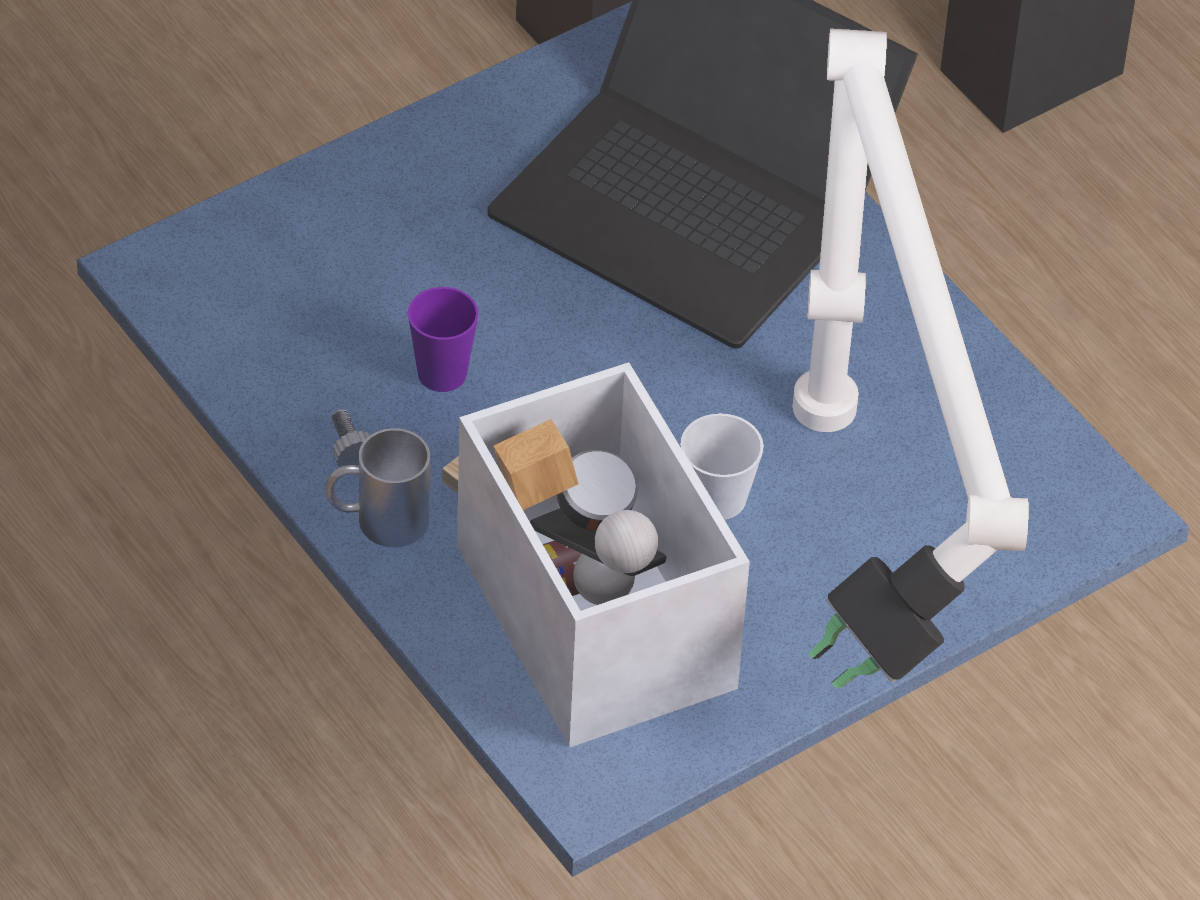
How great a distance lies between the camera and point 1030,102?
6.88 m

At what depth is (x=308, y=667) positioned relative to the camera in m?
6.25

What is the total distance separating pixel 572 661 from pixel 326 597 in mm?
1218

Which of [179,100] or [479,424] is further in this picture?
[179,100]

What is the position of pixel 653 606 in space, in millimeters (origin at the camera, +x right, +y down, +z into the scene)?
(56, 163, 5131)

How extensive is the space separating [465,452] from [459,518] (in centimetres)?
12.6

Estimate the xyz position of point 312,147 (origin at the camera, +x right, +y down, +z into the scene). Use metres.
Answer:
(-0.399, -0.420, 6.828)

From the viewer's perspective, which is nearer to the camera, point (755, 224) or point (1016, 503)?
point (1016, 503)

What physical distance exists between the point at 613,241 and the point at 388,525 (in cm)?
51.7

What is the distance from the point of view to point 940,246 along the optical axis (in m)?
6.75

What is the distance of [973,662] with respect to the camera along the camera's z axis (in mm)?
6288

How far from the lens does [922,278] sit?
516.2cm

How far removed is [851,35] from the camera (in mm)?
5260

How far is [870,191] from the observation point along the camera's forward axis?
22.347 feet

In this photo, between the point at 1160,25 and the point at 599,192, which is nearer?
the point at 599,192

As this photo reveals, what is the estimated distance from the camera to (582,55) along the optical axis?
592.3 cm

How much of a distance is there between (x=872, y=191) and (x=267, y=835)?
1363 mm
